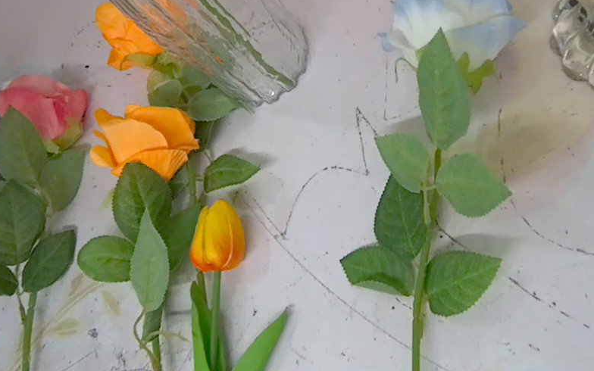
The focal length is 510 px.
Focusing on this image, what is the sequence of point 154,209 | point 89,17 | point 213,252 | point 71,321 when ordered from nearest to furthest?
point 213,252
point 154,209
point 71,321
point 89,17

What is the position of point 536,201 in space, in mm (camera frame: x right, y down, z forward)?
(144, 9, 285)

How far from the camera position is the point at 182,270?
1.325 ft

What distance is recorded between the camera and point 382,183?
34.1 centimetres

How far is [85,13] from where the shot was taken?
1.854 feet

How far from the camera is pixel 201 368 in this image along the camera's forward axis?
1.137 ft

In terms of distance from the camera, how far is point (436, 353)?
29.2cm

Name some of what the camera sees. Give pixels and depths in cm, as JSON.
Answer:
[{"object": "pale-blue rose", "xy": [453, 17], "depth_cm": 27.6}]

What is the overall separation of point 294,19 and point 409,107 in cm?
13.5

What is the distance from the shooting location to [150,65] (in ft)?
1.497

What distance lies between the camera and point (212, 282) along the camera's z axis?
15.21 inches

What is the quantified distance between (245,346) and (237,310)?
2.4cm

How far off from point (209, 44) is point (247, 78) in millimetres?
44

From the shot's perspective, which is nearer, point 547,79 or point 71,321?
point 547,79

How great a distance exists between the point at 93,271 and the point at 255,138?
14.3 cm

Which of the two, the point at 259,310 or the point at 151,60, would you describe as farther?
the point at 151,60

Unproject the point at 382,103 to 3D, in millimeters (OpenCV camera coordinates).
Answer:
(64, -56, 359)

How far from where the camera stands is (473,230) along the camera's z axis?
0.300 metres
